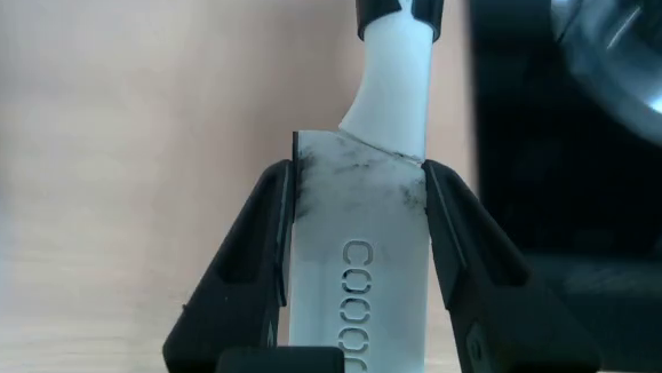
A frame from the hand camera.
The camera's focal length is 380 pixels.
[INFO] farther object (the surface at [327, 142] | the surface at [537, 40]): surface at [537, 40]
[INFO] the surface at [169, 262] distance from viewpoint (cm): 24.7
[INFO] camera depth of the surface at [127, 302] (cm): 23.8
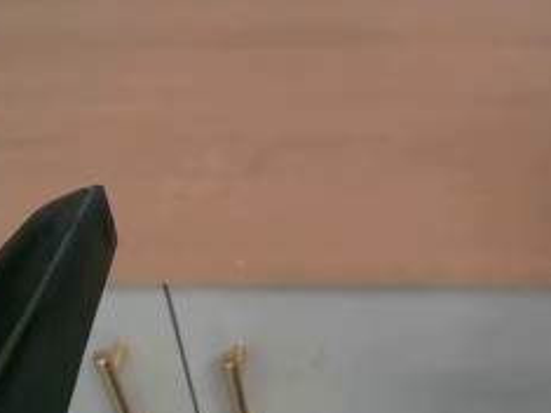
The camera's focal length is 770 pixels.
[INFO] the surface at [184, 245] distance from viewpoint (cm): 42.5
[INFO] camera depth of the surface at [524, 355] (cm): 46.4
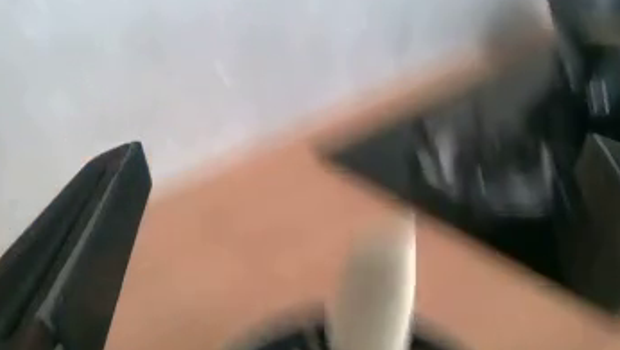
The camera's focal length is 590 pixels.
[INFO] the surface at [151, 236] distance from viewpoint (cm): 65.7
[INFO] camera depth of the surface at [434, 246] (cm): 66.4
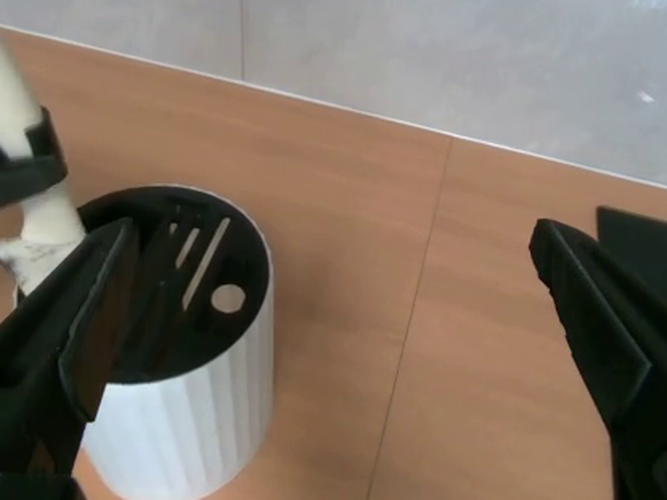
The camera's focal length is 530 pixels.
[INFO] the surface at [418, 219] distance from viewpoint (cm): 64.3
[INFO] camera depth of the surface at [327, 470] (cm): 43.2
